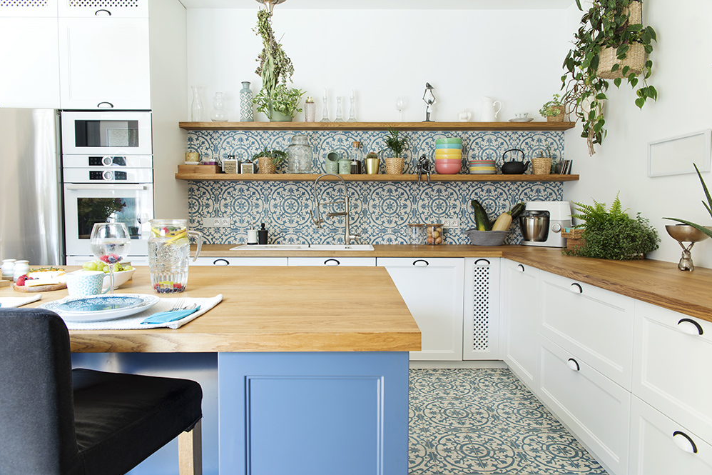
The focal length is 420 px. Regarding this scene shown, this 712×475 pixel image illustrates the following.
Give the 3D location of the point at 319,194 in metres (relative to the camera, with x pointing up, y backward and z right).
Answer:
(0.36, -3.59, -0.31)

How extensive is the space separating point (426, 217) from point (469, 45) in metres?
1.47

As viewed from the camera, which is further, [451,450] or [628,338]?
[451,450]

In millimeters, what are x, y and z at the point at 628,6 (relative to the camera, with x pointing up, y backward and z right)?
(1283, -2350, 1511)

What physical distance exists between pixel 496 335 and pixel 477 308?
234 millimetres

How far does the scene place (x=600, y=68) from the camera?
8.01 ft

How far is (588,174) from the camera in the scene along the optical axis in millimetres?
3137

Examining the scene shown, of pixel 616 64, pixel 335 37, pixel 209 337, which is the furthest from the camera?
pixel 335 37

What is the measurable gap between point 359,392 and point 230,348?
1.01ft

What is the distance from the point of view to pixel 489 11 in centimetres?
350

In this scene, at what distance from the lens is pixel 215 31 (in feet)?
11.5

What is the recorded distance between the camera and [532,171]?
3478 mm

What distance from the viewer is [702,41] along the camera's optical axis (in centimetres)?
206

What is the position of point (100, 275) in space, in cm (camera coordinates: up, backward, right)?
(-11, -125, -75)

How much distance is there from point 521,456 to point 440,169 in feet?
6.98

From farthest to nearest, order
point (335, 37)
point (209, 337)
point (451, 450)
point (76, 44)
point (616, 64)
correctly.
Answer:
1. point (335, 37)
2. point (76, 44)
3. point (616, 64)
4. point (451, 450)
5. point (209, 337)

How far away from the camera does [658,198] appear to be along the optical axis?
2.37m

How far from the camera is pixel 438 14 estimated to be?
3.50 metres

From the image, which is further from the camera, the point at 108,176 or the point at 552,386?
the point at 108,176

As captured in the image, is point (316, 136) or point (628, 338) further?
point (316, 136)

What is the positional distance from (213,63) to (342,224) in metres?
1.72

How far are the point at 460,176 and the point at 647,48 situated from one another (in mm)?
1385

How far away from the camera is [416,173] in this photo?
341 cm
